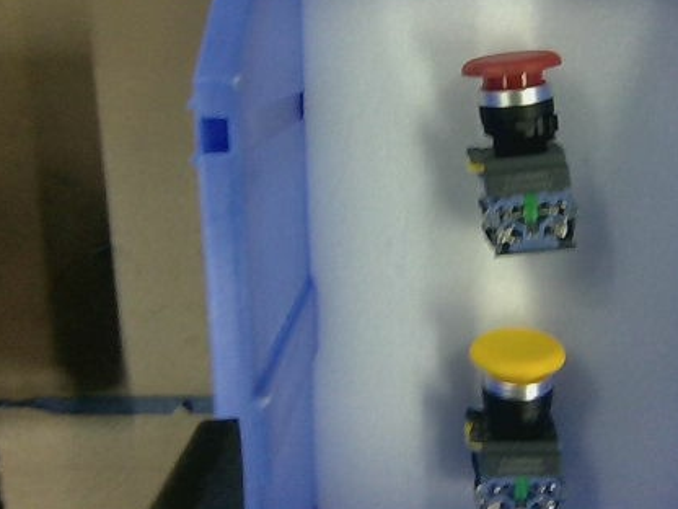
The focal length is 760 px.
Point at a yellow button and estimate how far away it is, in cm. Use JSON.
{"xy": [519, 356], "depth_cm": 31.3}
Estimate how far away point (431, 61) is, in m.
0.318
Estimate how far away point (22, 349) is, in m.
0.369
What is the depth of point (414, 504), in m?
0.346
